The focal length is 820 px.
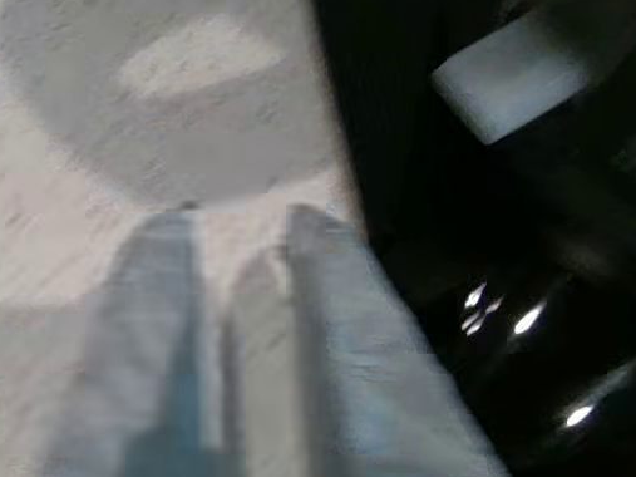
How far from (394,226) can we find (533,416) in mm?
51

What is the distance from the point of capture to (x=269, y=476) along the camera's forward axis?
0.173 metres

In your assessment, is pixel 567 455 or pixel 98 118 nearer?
pixel 567 455

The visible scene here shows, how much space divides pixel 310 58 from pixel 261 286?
0.066m

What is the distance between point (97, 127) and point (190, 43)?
35 mm

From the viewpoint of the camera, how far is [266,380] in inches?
7.17

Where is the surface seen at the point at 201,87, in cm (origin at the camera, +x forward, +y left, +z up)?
(21.4, 3.2, 4.0)

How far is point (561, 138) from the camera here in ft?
0.558

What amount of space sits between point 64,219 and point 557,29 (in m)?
0.116

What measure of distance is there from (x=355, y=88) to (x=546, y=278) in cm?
6.5

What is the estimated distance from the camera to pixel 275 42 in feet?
0.726

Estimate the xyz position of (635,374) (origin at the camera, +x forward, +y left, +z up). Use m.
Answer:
(0.186, -0.065, -0.029)

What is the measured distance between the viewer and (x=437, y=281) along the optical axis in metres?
0.192

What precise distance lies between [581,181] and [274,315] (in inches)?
2.74

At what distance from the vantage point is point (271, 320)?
0.615 feet

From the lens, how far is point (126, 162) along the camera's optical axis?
0.204 meters

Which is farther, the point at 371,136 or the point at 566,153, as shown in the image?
the point at 371,136

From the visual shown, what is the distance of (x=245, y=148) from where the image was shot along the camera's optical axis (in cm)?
20.7

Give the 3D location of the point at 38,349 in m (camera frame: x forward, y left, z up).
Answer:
(0.181, 0.065, -0.026)

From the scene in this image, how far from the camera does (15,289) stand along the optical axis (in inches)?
7.36
